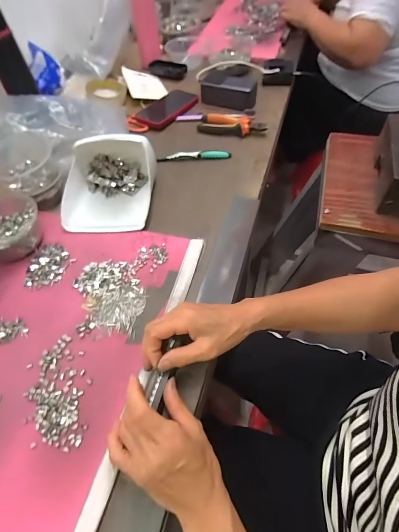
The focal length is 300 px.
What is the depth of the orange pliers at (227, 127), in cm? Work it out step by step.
Opposite edges: (197, 125), (267, 129)
True size across the line of sight: about 15.8 cm
Size in the image = sqrt((267 - 197)^2 + (129 - 125)^2) = 70 px
Depth = focal length * true size / size in the image = 300 * 15.8 / 70 = 67.7 cm
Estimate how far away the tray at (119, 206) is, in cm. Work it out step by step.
Opposite edges: (108, 134), (108, 233)
True size across the line of sight: about 17.3 cm
Size in the image = 233 - 134 = 99 px
Depth = focal length * true size / size in the image = 300 * 17.3 / 99 = 52.4 cm
